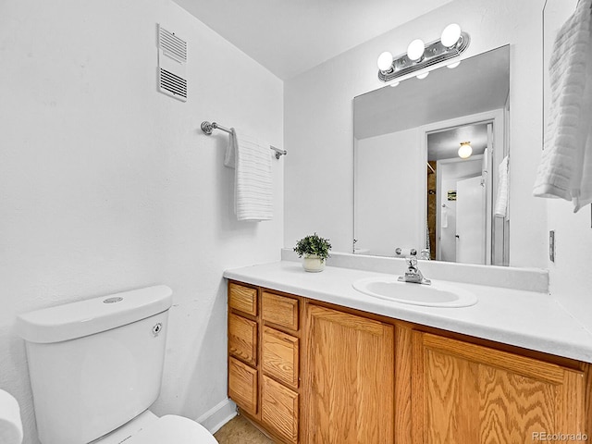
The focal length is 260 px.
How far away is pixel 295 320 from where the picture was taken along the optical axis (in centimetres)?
119

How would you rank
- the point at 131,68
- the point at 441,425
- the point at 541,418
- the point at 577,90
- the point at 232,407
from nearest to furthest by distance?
the point at 577,90
the point at 541,418
the point at 441,425
the point at 131,68
the point at 232,407

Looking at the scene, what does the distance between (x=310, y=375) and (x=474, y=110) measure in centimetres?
142

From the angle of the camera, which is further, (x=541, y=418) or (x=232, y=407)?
(x=232, y=407)

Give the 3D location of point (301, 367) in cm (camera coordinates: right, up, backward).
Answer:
(2, -65, -118)

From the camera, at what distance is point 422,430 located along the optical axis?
0.84 metres

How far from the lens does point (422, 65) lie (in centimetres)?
137

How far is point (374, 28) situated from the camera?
1456mm

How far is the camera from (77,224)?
0.99 meters

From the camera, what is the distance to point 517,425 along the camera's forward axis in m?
0.70

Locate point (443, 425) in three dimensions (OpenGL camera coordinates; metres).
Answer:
(0.45, -0.62, -0.80)

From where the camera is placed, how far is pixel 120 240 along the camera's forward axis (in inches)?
43.5

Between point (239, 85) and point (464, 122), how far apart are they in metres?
1.27

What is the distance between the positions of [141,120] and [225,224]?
65 cm

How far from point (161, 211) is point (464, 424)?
138 centimetres

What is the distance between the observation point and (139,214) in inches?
45.9

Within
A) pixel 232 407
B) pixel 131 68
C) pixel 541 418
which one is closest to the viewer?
pixel 541 418

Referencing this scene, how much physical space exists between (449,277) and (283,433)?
108 cm

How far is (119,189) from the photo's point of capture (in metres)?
1.10

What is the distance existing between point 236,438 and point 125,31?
200 centimetres

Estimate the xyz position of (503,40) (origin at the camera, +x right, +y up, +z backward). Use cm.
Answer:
(92, 80, -117)

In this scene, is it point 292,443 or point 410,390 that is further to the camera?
point 292,443

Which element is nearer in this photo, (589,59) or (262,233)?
(589,59)
